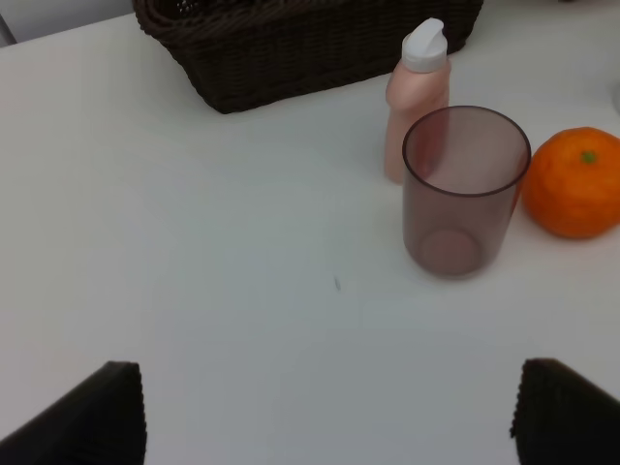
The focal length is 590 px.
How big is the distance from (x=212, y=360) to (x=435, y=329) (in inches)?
5.67

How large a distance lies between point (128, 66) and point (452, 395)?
40.6 centimetres

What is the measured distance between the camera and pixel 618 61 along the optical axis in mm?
514

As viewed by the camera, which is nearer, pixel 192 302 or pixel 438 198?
pixel 438 198

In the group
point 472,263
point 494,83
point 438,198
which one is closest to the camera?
point 438,198

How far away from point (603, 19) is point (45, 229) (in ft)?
1.70

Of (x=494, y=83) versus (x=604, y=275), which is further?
(x=494, y=83)

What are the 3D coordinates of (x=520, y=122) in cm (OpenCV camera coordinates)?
(17.1, -8.6, 48.0)

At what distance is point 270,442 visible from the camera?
1.133 ft

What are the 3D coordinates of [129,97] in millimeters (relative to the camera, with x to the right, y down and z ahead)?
(-159, -116, 524)

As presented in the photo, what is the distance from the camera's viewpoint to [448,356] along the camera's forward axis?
368 millimetres

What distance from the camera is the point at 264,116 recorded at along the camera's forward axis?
50.1 cm

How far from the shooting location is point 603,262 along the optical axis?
40.1cm

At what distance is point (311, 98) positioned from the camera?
0.51m

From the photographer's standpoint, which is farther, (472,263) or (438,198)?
(472,263)

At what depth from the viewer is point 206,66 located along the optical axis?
1.498ft

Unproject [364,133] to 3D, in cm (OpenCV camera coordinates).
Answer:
(4.6, -7.9, 48.3)

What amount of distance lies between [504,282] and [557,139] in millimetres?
104

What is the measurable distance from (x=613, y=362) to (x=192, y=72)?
1.184ft

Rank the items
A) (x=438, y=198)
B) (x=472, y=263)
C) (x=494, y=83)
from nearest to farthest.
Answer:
1. (x=438, y=198)
2. (x=472, y=263)
3. (x=494, y=83)

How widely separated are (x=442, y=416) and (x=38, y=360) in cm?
25.6

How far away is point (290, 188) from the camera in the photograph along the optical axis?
45.4cm

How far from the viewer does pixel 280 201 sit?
448 mm
